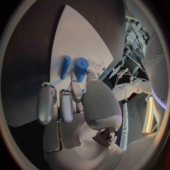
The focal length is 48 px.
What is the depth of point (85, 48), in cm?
10.3
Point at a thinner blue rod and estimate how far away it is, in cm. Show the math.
Position in the image: (65, 67)
Edge pixels: (62, 79), (68, 55)
Size in the image = √((68 - 62)² + (79 - 55)²) = 25 px
True size ≈ 4.8 cm
Distance from the camera = focal length × true size / size in the image = 48 × 4.8 / 25 = 9.2 cm
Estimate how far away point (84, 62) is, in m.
0.112
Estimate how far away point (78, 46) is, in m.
0.089
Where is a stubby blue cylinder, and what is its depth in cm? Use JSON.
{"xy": [81, 69], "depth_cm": 10.9}
